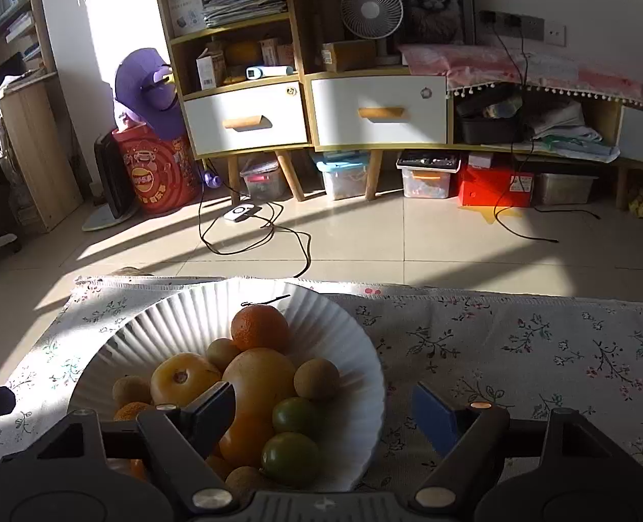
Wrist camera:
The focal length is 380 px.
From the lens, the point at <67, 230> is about 53 in away.
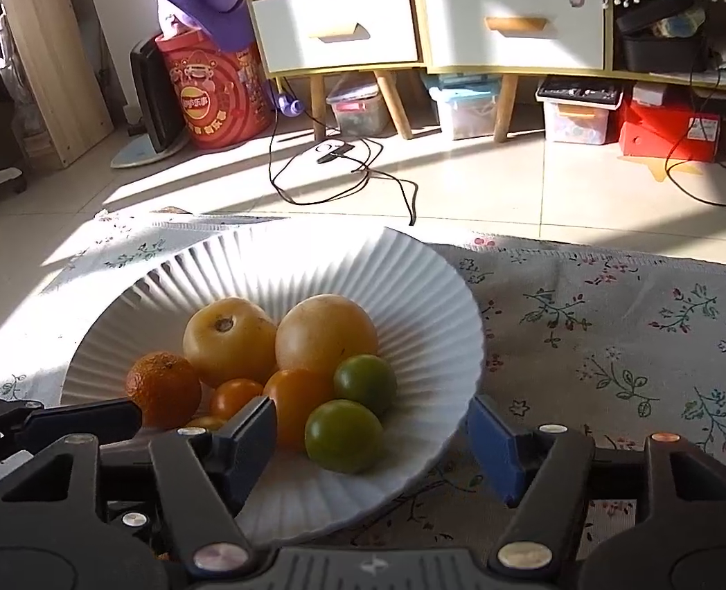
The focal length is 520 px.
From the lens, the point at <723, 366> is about 9 in away.
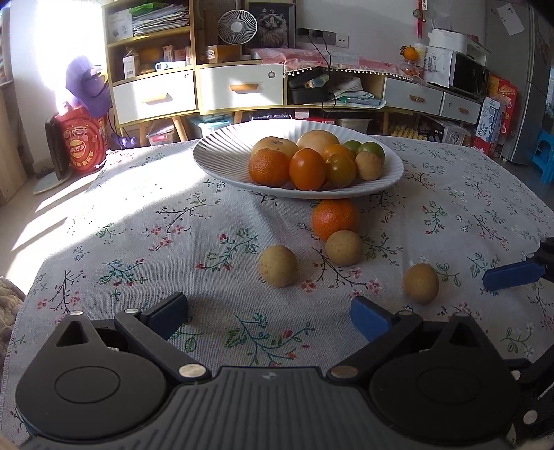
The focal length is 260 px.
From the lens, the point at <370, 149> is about 8 in away.
